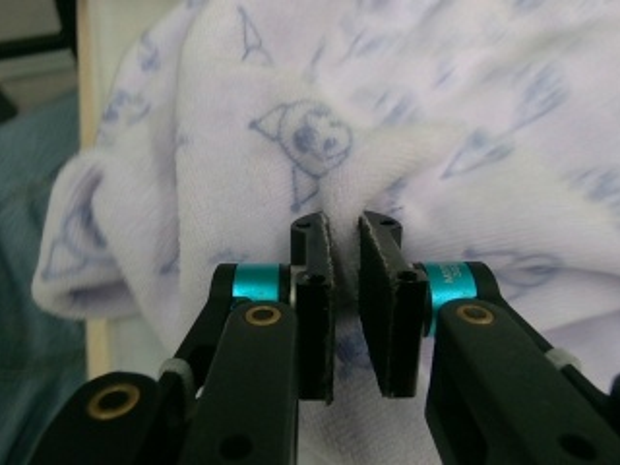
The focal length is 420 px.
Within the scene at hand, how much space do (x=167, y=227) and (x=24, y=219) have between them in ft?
0.674

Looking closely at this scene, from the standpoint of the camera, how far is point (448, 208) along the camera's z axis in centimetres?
13.9

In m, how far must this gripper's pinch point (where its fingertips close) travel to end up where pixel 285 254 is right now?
0.026

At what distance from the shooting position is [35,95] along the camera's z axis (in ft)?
3.689

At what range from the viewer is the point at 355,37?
0.602ft

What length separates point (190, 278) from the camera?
127mm

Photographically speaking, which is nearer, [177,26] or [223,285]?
[223,285]

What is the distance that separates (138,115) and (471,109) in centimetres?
13.7

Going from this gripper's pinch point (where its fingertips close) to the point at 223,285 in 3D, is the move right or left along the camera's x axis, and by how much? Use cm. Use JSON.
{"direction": "left", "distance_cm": 2.3}

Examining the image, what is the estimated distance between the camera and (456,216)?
0.136 m

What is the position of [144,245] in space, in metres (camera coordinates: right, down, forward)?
(-0.054, 0.004, 0.135)

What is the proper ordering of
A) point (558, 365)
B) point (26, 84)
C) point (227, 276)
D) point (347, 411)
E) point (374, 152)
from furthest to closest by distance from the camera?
point (26, 84)
point (374, 152)
point (347, 411)
point (227, 276)
point (558, 365)

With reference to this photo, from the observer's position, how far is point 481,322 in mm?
70

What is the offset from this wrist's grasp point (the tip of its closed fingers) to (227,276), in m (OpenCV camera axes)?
(-0.023, 0.003, -0.026)

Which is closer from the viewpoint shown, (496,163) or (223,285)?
(223,285)

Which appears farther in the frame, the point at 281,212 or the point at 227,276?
the point at 281,212

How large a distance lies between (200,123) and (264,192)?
0.040 m

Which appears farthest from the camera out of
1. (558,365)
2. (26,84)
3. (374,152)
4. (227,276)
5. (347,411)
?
(26,84)

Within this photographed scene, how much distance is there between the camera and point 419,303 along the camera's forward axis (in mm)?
80

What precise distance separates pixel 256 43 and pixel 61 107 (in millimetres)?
248

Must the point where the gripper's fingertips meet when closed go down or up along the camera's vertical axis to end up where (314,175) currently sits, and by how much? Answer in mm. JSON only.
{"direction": "up", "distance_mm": 24}

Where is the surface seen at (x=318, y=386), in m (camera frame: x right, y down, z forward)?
(0.002, 0.030, 0.083)

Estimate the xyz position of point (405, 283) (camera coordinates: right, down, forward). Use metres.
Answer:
(0.018, 0.010, 0.079)

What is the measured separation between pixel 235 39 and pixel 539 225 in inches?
5.11

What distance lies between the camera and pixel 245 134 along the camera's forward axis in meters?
0.146

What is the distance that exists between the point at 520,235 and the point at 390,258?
0.198 ft

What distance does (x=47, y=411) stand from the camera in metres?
0.229
